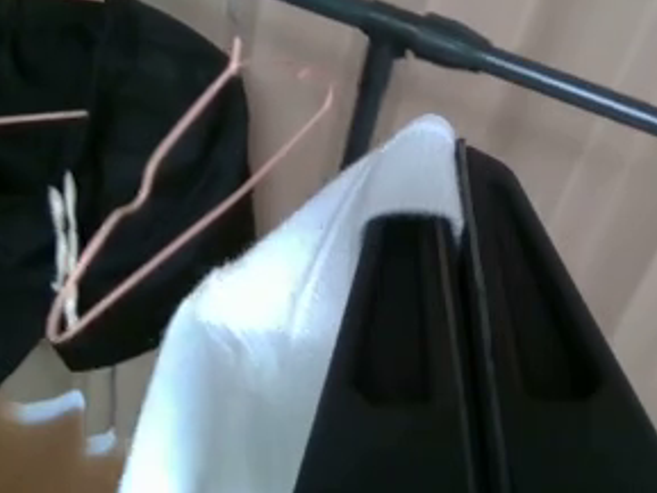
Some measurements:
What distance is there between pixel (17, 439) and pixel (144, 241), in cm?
92.5
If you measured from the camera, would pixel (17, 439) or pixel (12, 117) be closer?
pixel (12, 117)
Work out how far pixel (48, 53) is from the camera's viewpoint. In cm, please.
71.2
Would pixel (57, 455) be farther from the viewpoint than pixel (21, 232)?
Yes.
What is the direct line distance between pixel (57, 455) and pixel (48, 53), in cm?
107.2
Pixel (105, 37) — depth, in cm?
69.5
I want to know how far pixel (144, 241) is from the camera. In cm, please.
84.3
